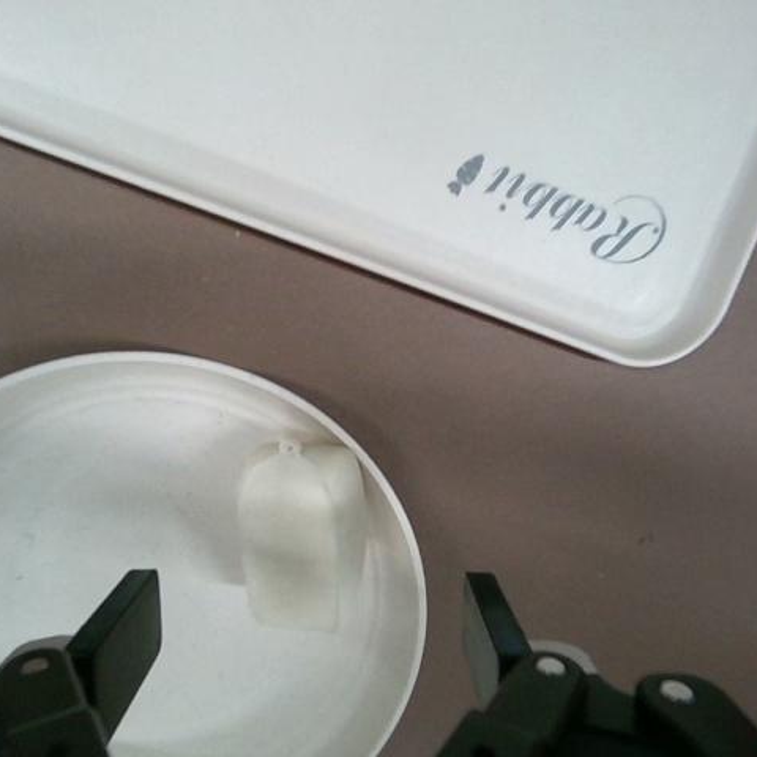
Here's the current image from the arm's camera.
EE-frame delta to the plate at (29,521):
left by 10 cm, up by 1 cm and forward by 5 cm
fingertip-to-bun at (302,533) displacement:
left by 0 cm, up by 1 cm and forward by 3 cm
